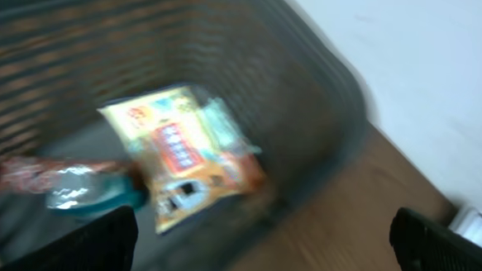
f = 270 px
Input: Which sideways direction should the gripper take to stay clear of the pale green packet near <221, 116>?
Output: Right
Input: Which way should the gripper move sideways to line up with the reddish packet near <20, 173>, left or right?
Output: Left
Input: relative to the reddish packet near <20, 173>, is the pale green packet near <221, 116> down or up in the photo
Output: Up
